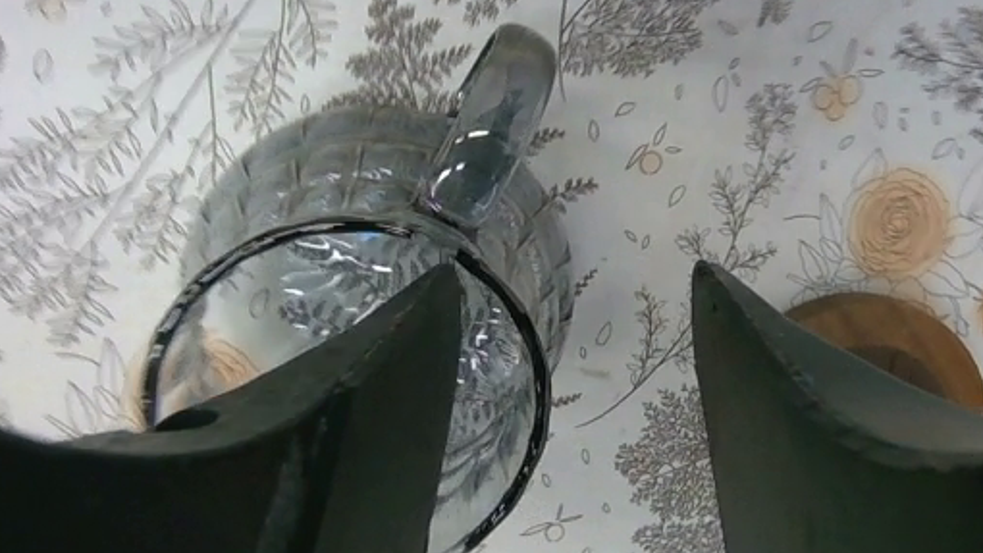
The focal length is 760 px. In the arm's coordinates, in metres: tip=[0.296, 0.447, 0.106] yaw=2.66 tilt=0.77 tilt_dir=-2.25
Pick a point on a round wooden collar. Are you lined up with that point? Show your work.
Round wooden collar: at (887, 332)
Where the gripper would land if lowered straight down: (525, 224)
Offset right in the picture ≈ 0.122 m
Offset up in the picture ≈ -0.042 m
Picture right, in the arm's axes = (cos(yaw), sin(yaw)) = (cos(2.66), sin(2.66)) = (-0.886, 0.463)
Picture up, in the arm's axes = (-sin(yaw), cos(yaw)) = (-0.463, -0.886)
Move = offset right × picture right + offset up × picture up = 0.122 × (-0.886, 0.463) + (-0.042) × (-0.463, -0.886) = (-0.089, 0.094) m
Goal = tip + move = (0.296, 0.447) + (-0.089, 0.094) = (0.207, 0.541) m
Distance to move = √((-0.089)² + 0.094²) = 0.129 m
Lined up (within 0.02 m)? 0.129 ≥ 0.02, so no
